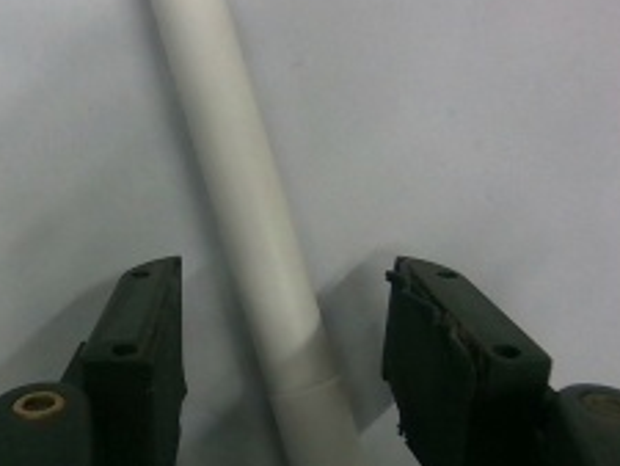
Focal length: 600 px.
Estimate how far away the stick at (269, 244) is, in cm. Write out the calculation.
Physical size ~ 1.3 cm
Edge pixels: (226, 258), (295, 237)
Size in the image = sqrt((295 - 226)**2 + (258 - 237)**2) = 72 px
Distance = focal length * physical size / size in the image = 600 * 1.3 / 72 = 10.8 cm
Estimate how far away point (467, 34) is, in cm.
11.5
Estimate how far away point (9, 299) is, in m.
0.114
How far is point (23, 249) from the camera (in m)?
0.114
